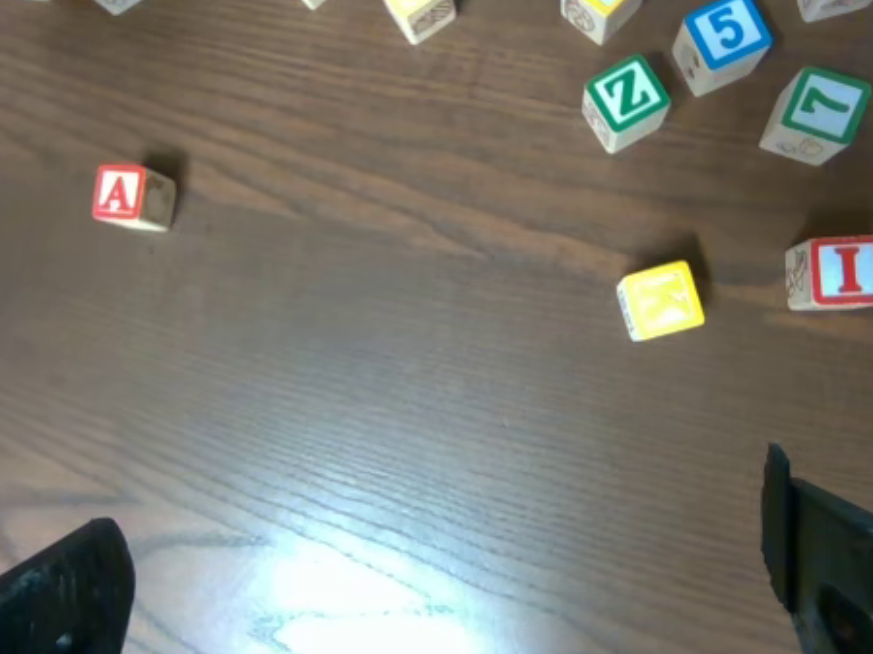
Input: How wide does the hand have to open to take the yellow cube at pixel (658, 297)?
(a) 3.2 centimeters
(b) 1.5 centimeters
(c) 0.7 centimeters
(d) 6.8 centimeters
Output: (a)
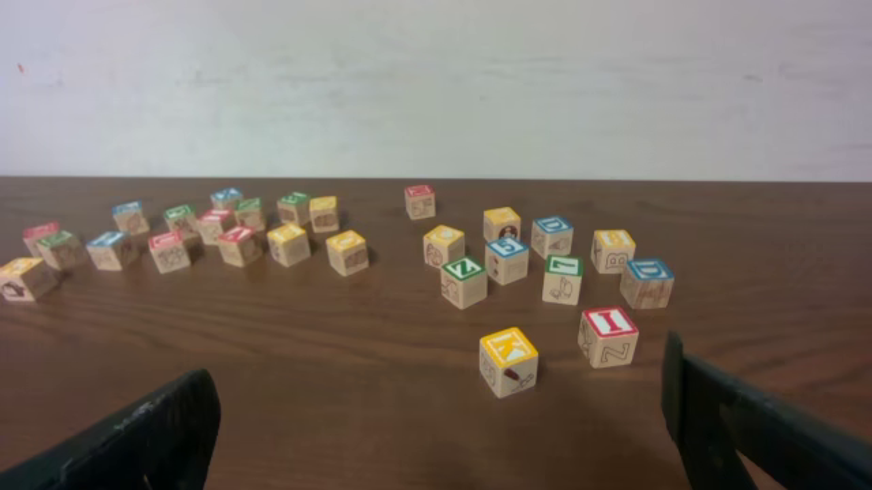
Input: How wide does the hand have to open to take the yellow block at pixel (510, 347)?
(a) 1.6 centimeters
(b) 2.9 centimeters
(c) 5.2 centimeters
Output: (b)
